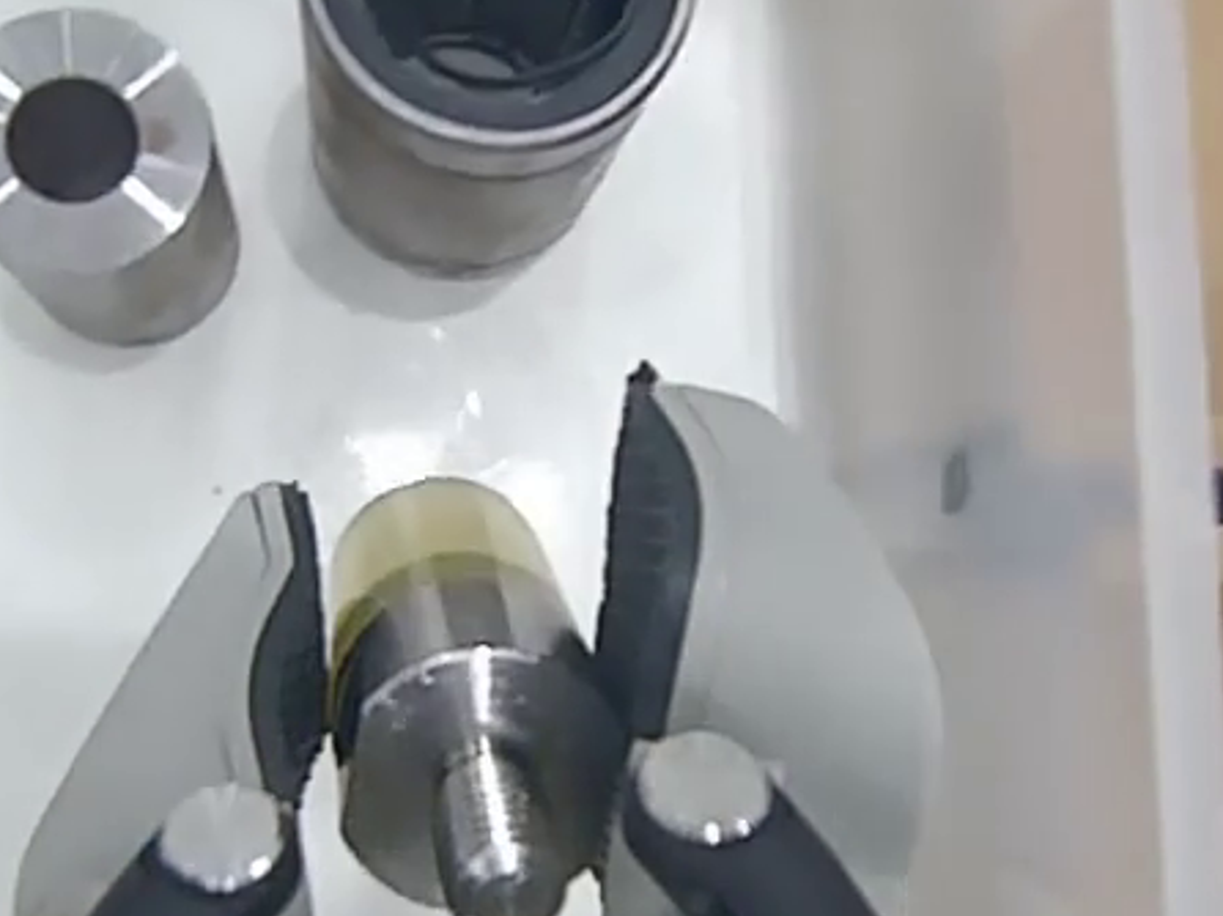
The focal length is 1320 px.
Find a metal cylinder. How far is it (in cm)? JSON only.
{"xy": [75, 138], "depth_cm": 18.2}
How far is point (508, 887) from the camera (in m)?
0.100
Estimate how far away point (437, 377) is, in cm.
23.6
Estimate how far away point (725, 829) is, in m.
0.088
